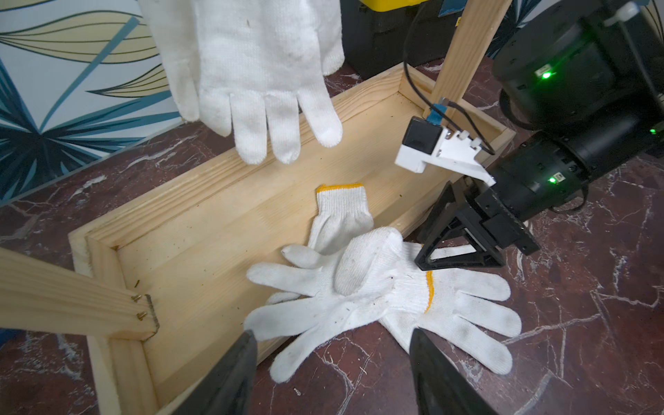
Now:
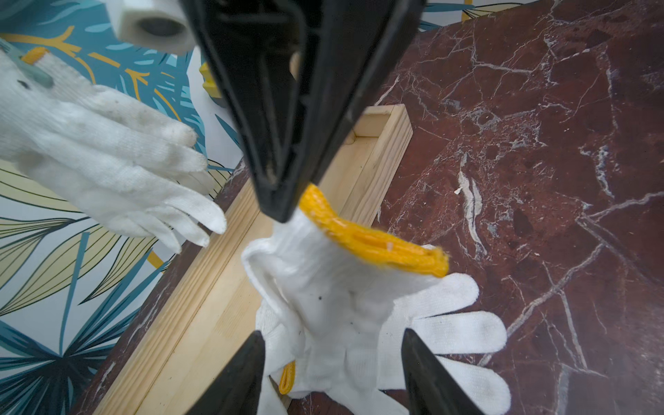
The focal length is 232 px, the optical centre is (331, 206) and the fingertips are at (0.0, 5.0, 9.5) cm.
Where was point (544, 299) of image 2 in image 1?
[551, 328]
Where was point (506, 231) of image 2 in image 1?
[542, 273]
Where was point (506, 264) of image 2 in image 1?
[535, 294]
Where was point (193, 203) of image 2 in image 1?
[317, 104]
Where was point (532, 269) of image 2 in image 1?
[551, 306]
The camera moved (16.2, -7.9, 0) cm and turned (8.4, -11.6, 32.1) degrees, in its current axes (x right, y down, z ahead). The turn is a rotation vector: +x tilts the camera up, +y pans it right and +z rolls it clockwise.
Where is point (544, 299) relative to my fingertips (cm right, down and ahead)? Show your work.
Match in image 1: (551, 328)
Lens distortion: small
Without the rotation = (551, 328) rotated by (-8.4, 11.6, -32.1) degrees = (741, 209)
Parallax in x = 741 - 544 = 197 px
Pixels from centre = 741 - 331 = 410 px
Depth = (focal length × move right - pixels from centre × move ahead) / parallax = (232 × 16.2 - 410 × 0) / 197 = (3758.4 - 0) / 197 = 3758.4 / 197 = 19.1 cm
Right of the camera ≈ 17.6 cm
Down from the camera ≈ 7.2 cm
Offset = (right, down, depth) - fingertips = (17.6, 7.2, 19.1) - (0.0, 5.0, 9.5) = (17.6, 2.2, 9.6) cm
Would closing now pinch that exact spot? no
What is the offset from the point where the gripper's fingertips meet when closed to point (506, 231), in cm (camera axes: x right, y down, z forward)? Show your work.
Match in image 1: (542, 273)
Lens distortion: small
Without the rotation = (542, 273) rotated by (-8.4, 11.6, -32.1) degrees = (668, 156)
Parallax in x = 668 - 506 = 162 px
Pixels from centre = 668 - 331 = 337 px
Depth = (focal length × move right - pixels from centre × move ahead) / parallax = (232 × 16.2 - 337 × 0) / 162 = (3758.4 - 0) / 162 = 3758.4 / 162 = 23.2 cm
Right of the camera = (x - centre x) × depth / focal length = (506 - 331) × 23.2 / 232 = 17.5 cm
Down from the camera = (y - centre y) × depth / focal length = (231 - 206) × 23.2 / 232 = 2.5 cm
Offset = (right, down, depth) - fingertips = (17.5, 2.5, 23.2) - (0.0, 5.0, 9.5) = (17.5, -2.5, 13.7) cm
Would closing now pinch that exact spot? no
